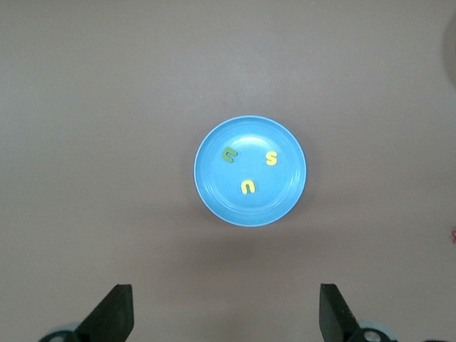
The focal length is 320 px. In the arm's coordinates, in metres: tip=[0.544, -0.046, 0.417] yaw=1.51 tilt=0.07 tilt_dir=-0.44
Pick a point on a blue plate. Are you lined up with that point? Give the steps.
Blue plate: pixel (249, 165)
Going straight down, the gripper lands at: (247, 170)
Error right in the image ~ 0.003 m
Error up in the image ~ 0.009 m
Image right, in the arm's axes = (cos(yaw), sin(yaw)) = (cos(1.51), sin(1.51)) = (0.061, 0.998)
Image up, in the arm's axes = (-sin(yaw), cos(yaw)) = (-0.998, 0.061)
Move = error right * image right + error up * image up = 0.003 * (0.061, 0.998) + 0.009 * (-0.998, 0.061) = (-0.009, 0.004) m
Goal = tip + move = (0.544, -0.046) + (-0.009, 0.004) = (0.535, -0.042) m
Length of the move = sqrt((-0.009)**2 + 0.004**2) = 0.010 m
Lined up (within 0.02 m)? 0.010 < 0.02, so yes
